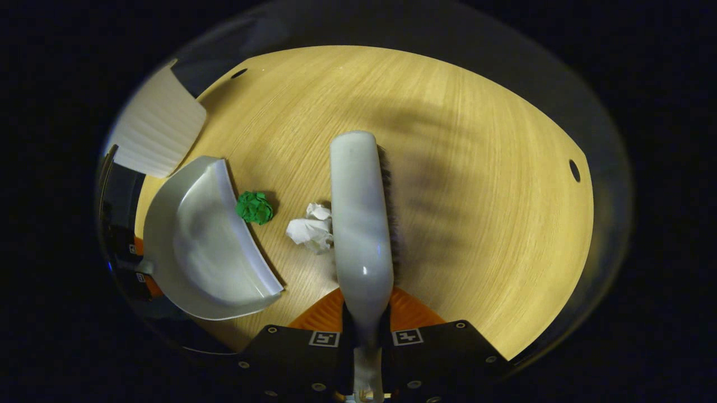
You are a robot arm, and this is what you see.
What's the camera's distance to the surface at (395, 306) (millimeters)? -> 94
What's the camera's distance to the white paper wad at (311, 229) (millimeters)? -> 139
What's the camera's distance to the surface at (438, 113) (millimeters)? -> 151
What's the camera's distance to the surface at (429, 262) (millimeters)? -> 143
